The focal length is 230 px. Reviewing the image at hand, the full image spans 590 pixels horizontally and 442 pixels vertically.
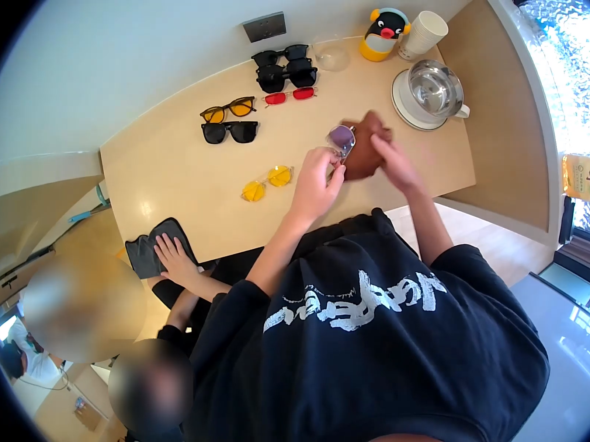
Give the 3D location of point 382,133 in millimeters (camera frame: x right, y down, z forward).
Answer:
(135, -137, 317)

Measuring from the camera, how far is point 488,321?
5.90 inches

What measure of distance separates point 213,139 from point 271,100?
177 millimetres

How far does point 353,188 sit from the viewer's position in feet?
1.812

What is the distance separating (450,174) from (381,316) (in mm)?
497

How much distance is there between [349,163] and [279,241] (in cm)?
17.7

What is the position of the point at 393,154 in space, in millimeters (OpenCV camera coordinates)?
(154, -106, 324)

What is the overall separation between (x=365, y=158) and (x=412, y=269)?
19.4cm

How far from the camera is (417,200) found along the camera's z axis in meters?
0.338

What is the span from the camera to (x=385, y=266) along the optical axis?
0.893ft

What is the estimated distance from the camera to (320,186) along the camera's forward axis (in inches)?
13.89

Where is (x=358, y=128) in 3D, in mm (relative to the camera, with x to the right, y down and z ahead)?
(99, -148, 327)

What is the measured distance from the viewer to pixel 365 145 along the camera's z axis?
1.091 ft

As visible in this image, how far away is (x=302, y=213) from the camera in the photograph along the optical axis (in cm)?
36.2

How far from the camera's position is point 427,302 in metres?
0.196

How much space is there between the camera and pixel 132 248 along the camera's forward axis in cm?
59.5

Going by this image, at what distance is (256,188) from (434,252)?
0.423 meters
